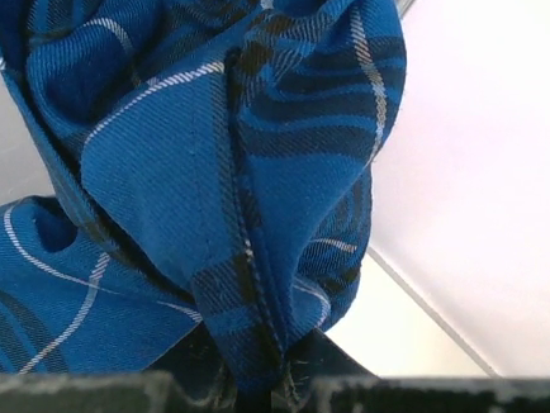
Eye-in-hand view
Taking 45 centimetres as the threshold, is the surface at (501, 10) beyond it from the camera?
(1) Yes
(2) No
(1)
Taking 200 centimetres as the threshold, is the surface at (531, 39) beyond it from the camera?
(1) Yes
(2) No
(2)
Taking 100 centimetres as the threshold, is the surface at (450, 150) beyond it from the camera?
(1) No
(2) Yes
(1)
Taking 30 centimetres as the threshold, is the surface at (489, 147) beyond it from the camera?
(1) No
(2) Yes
(2)
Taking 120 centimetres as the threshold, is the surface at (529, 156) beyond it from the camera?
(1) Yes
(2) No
(2)
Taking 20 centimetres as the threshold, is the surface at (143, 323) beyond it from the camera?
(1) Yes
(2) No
(2)
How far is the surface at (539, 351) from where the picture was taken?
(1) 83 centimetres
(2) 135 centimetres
(1)
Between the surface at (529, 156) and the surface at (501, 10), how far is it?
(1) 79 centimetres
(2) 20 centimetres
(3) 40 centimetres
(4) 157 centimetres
(2)
